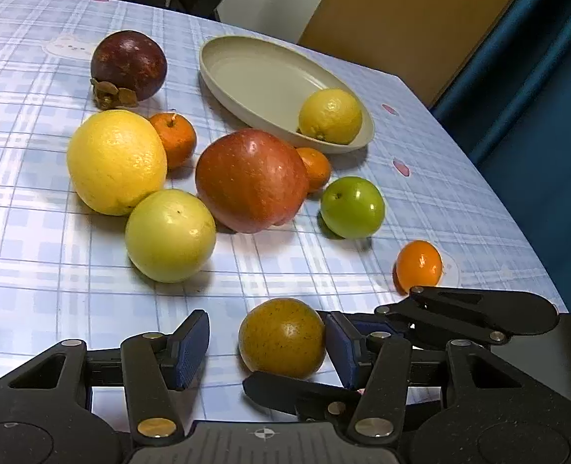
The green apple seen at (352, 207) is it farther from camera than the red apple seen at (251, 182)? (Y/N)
Y
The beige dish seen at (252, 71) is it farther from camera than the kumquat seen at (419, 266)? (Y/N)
Y
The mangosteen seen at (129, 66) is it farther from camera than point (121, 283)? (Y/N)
Y
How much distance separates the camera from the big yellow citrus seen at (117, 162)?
approx. 163 mm
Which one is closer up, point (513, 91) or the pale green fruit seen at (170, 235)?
the pale green fruit seen at (170, 235)
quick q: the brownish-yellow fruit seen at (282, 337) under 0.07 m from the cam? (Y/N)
N
